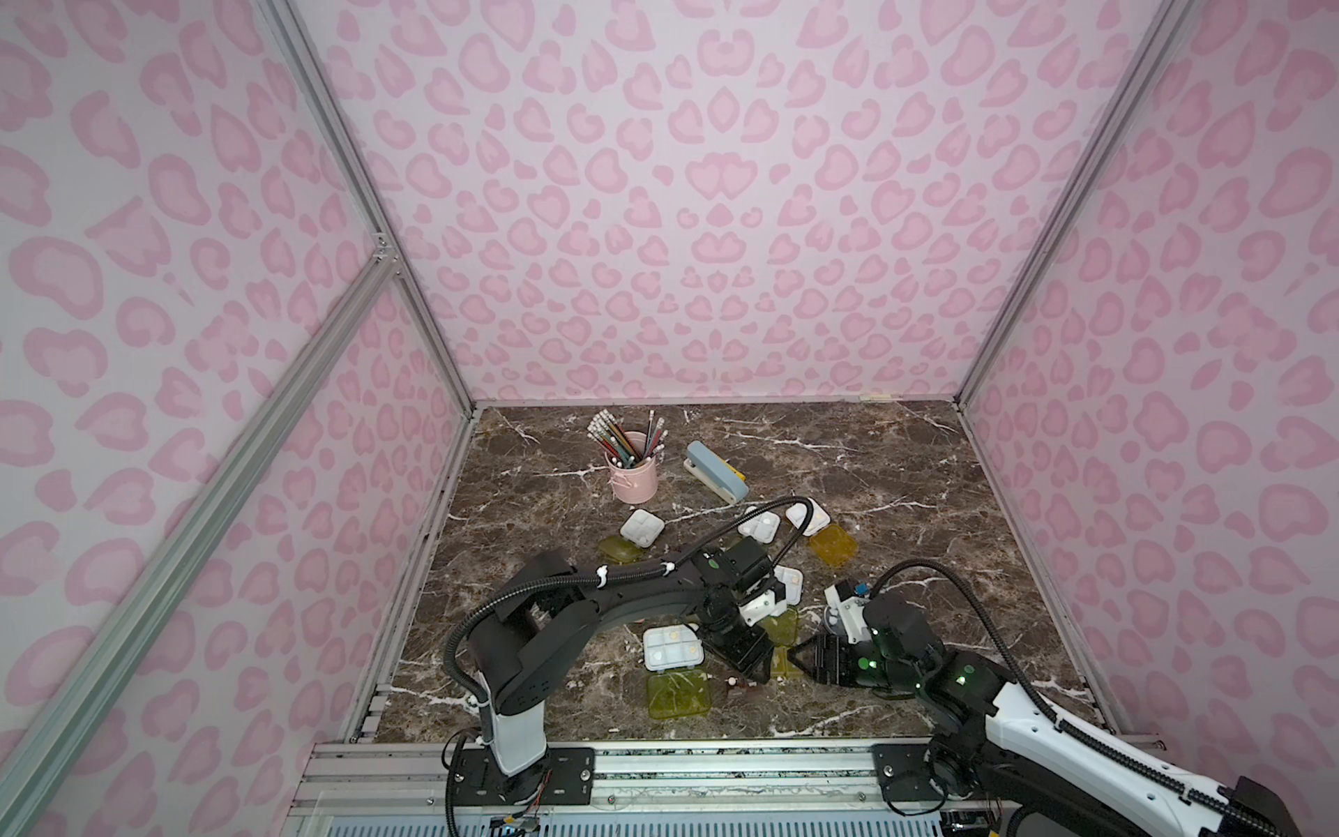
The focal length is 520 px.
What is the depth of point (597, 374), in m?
1.218
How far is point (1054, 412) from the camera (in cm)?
99.1
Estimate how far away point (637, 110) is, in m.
0.818
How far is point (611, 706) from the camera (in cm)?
81.3
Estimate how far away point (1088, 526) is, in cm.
91.4
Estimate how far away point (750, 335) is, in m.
1.140
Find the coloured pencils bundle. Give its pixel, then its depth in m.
(625, 451), 1.021 m
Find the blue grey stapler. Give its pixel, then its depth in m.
(711, 468), 1.052 m
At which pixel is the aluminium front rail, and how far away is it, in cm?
(798, 790), 73.9 cm
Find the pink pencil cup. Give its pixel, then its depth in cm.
(634, 475), 98.8 cm
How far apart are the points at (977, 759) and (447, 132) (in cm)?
116.4
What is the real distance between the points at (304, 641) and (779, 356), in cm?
100.5
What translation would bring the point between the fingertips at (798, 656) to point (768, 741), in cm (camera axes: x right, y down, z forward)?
-5.1, 12.0, -2.1
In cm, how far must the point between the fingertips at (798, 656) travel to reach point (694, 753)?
21.1
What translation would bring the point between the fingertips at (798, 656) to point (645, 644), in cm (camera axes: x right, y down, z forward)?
-24.2, 0.5, 6.0
